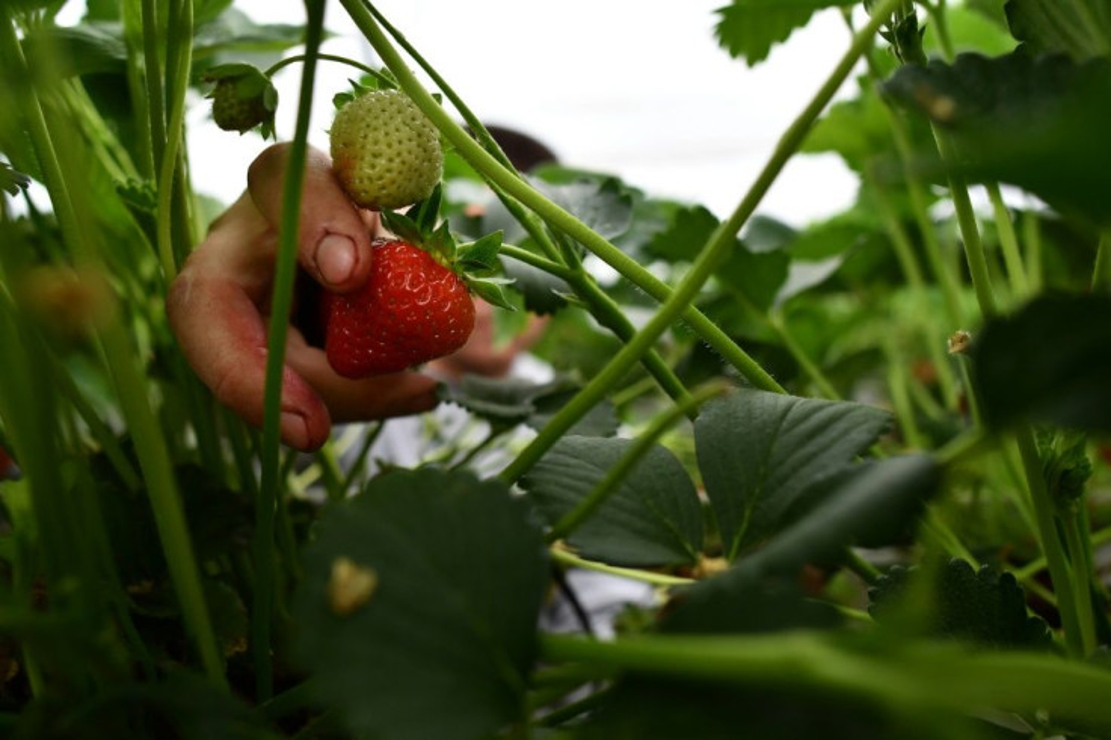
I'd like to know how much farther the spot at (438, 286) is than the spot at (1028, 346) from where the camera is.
My estimate is 10.1 centimeters.

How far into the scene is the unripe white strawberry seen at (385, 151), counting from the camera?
Estimated at 35.2 centimeters.

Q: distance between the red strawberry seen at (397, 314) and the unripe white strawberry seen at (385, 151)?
Roughly 3.8 centimeters.

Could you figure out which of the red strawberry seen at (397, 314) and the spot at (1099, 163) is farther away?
The red strawberry seen at (397, 314) is more distant.

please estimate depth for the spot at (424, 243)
The spot at (424, 243) sits about 37.5 centimeters away.

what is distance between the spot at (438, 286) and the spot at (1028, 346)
The distance is about 15.1 centimeters.

